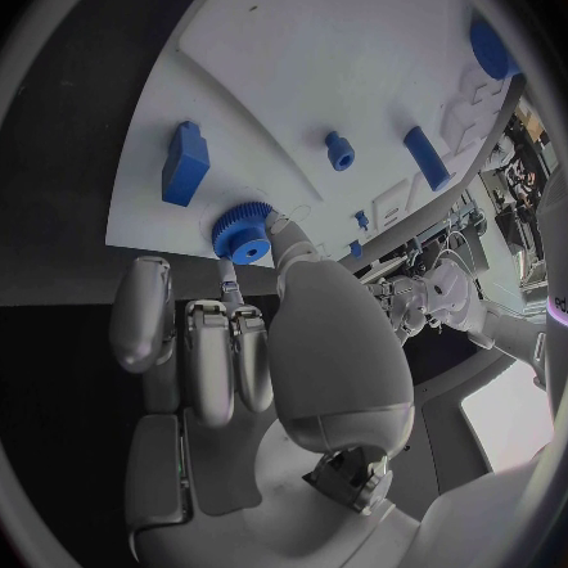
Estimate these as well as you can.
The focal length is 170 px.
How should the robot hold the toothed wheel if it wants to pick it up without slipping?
Grip it gently but firmly on opposite sides of its smooth central hub.
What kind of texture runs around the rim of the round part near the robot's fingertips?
Evenly spaced ridged teeth
How far do you reckon the gear at (240, 230) is from the blue block at (183, 163)? Use metres. Answer in JSON.
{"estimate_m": 0.080}
What's the depth to the gear at (240, 230)? Use metres. Answer in JSON.
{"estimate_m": 0.130}
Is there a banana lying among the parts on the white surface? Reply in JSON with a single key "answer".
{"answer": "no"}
Compute the depth of pixel (352, 111) in camera coordinates. Use metres. Answer in JSON.
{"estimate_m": 0.068}
Estimate the true distance between pixel (251, 212) and pixel (211, 145). Use metres. Answer in JSON.
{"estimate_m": 0.052}
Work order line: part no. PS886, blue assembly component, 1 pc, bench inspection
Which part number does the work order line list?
PS886
